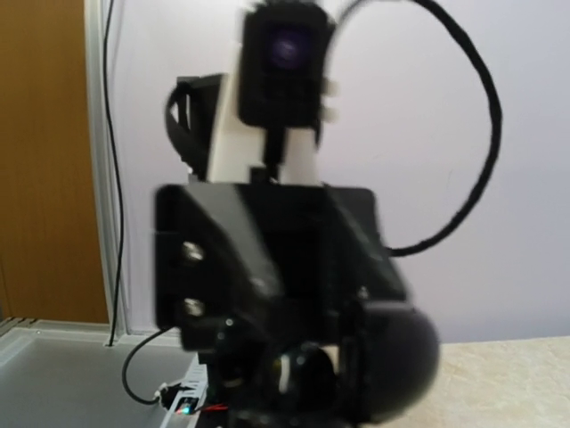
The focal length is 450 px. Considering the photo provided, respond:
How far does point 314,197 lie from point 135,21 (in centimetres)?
70.6

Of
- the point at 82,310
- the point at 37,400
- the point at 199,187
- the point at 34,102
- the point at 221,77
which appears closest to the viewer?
the point at 199,187

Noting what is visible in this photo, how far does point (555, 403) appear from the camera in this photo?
0.56 m

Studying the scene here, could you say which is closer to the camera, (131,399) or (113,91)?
(131,399)

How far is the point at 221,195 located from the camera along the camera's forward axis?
16.6 centimetres

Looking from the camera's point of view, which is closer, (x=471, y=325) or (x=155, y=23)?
(x=155, y=23)

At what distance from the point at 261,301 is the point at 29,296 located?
129.0 centimetres

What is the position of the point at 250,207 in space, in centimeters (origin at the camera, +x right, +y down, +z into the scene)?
(-1.2, -0.3, 18.2)

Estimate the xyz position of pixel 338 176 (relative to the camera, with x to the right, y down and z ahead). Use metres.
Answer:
(0.101, -0.064, 0.782)

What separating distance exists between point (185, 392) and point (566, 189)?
75.2cm

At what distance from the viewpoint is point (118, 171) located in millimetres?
799

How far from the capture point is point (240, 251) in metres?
0.13

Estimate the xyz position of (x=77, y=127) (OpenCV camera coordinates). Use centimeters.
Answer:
(-48.9, -20.9, 102.8)

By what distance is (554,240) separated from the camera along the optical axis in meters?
0.78

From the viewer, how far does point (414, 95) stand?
0.74m

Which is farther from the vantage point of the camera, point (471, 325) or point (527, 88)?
point (471, 325)

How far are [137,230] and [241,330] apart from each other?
2.320ft

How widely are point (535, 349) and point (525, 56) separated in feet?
1.69

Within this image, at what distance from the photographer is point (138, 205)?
81.2 centimetres

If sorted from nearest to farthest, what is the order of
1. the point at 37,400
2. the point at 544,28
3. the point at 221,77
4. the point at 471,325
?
the point at 221,77 < the point at 37,400 < the point at 544,28 < the point at 471,325

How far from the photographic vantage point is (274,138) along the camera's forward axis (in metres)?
0.20

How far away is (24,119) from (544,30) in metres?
1.16

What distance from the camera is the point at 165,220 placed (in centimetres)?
18.3
